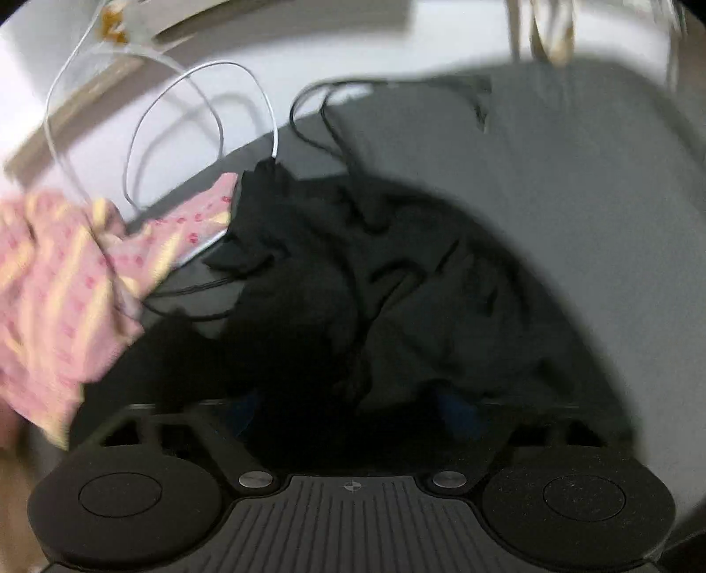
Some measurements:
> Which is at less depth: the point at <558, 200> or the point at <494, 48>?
point at <558, 200>
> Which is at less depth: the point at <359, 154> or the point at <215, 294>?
point at <215, 294>
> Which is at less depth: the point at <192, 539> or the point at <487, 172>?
point at <192, 539>
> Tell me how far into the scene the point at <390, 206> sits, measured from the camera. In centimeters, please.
21.8
